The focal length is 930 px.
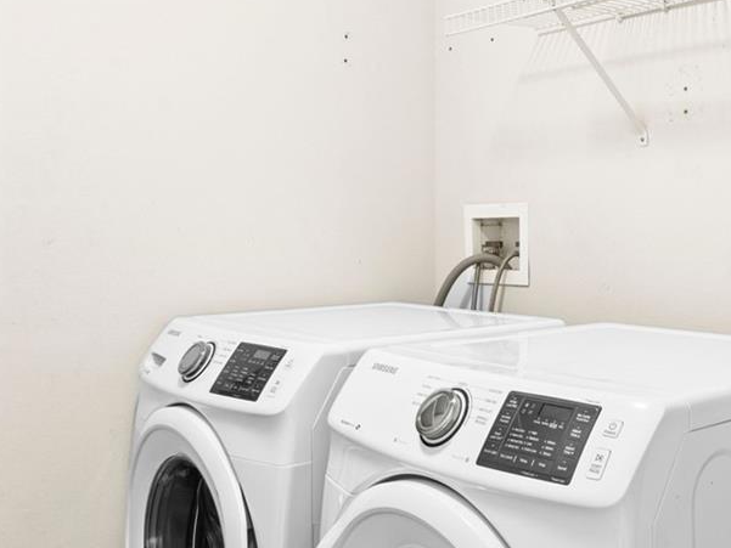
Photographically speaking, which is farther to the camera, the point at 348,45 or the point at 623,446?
the point at 348,45

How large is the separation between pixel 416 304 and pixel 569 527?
157 centimetres

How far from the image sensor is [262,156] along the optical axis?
7.85 ft

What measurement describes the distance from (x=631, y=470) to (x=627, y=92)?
1.26 meters

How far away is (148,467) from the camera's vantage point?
2037 mm

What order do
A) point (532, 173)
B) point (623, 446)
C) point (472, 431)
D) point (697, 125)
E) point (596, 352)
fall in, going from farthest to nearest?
1. point (532, 173)
2. point (697, 125)
3. point (596, 352)
4. point (472, 431)
5. point (623, 446)

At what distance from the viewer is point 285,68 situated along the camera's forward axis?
242 centimetres

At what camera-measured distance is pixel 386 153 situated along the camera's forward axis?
2599mm

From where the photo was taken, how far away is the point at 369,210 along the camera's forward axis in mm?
2576

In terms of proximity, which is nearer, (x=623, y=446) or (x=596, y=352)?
(x=623, y=446)

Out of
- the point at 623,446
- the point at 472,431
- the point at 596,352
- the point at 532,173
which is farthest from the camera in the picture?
the point at 532,173

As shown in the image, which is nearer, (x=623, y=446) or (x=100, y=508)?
(x=623, y=446)

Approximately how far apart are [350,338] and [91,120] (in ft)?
2.67

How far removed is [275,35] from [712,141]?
1124 mm

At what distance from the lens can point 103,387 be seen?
220 cm

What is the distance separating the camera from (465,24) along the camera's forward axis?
2549mm

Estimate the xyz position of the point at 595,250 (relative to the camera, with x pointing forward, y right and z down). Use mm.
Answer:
(2172, 555, -56)

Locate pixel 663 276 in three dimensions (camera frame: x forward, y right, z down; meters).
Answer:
(1.99, 0.67, 0.01)

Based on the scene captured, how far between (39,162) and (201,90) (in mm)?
393

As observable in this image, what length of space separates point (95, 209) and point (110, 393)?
0.40m

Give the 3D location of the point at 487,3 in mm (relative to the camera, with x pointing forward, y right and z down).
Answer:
(2472, 334, -728)

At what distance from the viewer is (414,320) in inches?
83.4

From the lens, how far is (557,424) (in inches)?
45.3
